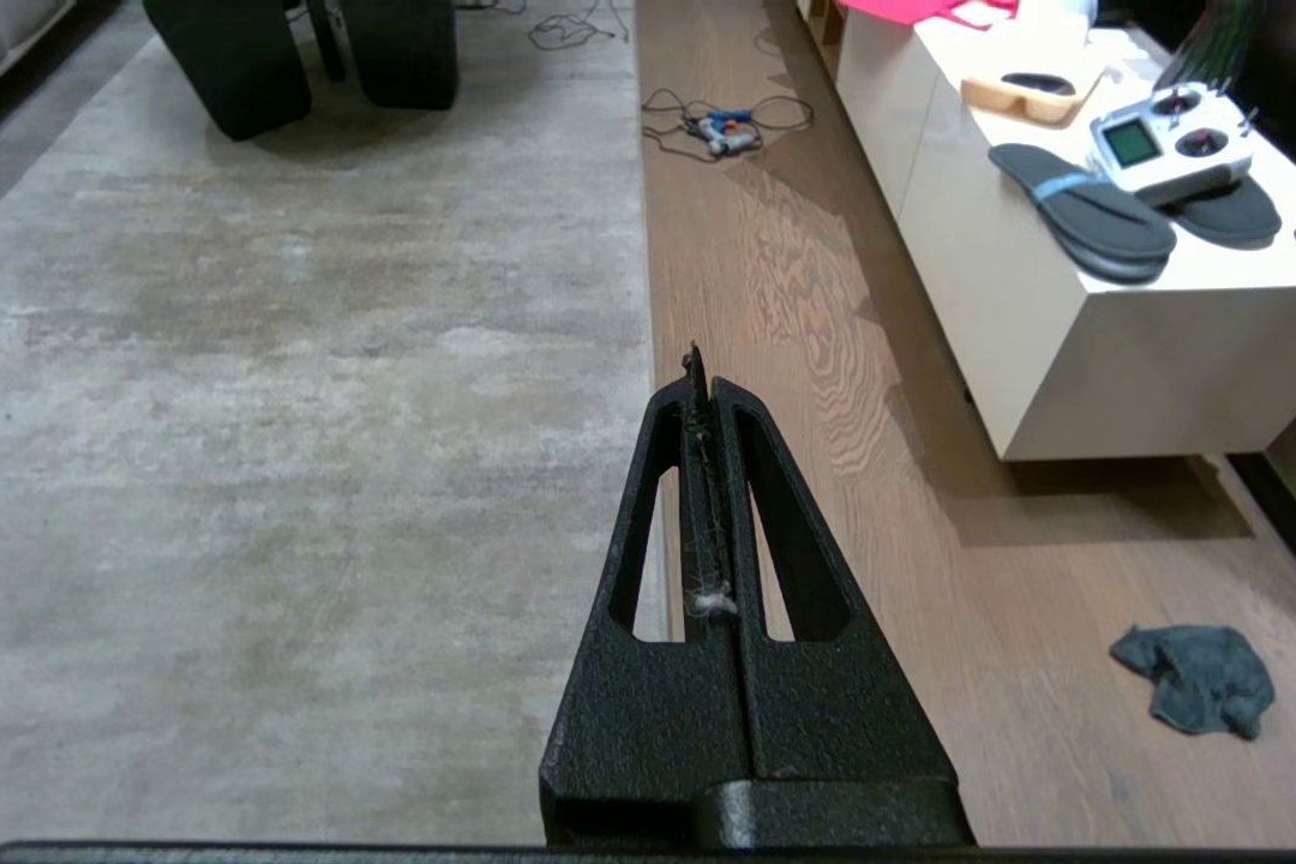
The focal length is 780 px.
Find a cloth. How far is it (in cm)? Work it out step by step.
Position in the image: (1195, 677)
Edges: (1186, 735), (1196, 626)
Size in the image = √((1196 − 1186)² + (735 − 626)²) = 109 px
Real size ≈ 13.1 cm
Depth = focal length × real size ÷ size in the image = 780 × 13.1 ÷ 109 = 93.7 cm
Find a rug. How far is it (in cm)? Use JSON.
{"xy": [229, 397], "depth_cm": 129.0}
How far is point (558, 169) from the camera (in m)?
1.76
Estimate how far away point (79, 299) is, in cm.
145.6
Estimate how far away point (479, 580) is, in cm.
106.5
